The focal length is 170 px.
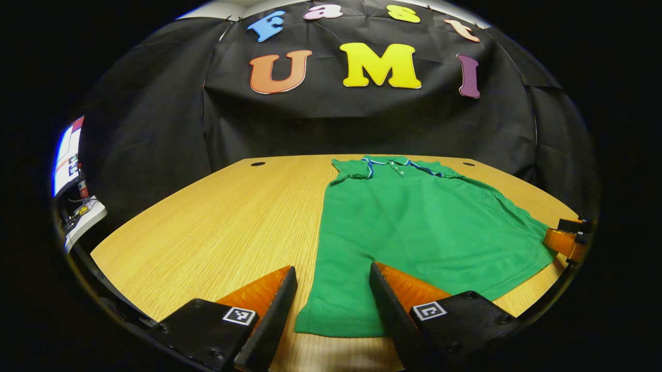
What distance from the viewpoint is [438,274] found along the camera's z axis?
123 mm

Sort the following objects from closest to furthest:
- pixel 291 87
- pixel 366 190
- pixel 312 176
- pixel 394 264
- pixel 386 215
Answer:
1. pixel 394 264
2. pixel 386 215
3. pixel 366 190
4. pixel 312 176
5. pixel 291 87

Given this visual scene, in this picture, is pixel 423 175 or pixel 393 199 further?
pixel 423 175

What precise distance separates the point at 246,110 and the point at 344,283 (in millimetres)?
835

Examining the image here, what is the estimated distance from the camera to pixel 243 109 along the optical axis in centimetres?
63.2

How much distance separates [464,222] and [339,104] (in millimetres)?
656

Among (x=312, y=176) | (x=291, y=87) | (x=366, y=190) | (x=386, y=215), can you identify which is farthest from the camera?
(x=291, y=87)

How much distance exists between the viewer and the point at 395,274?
112 mm

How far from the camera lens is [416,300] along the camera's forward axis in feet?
0.245

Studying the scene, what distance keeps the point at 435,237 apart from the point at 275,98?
2.586 ft

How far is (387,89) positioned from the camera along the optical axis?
55.6 centimetres

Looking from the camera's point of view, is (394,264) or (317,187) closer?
(394,264)

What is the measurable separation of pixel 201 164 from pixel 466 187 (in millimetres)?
1040

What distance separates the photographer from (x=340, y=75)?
559 millimetres

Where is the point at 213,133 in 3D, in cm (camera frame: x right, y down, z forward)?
(-59.2, -32.3, 65.0)

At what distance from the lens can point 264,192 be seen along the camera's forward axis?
33.1 centimetres

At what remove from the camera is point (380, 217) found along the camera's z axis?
9.06 inches

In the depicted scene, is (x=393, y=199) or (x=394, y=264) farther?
(x=393, y=199)

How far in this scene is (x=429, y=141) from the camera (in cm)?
63.3

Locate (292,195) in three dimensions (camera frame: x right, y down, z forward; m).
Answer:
(-0.073, 0.014, 0.320)

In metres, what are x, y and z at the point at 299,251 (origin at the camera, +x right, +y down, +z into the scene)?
(-0.036, 0.084, 0.179)

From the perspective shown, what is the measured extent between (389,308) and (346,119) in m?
0.709

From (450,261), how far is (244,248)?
250 mm
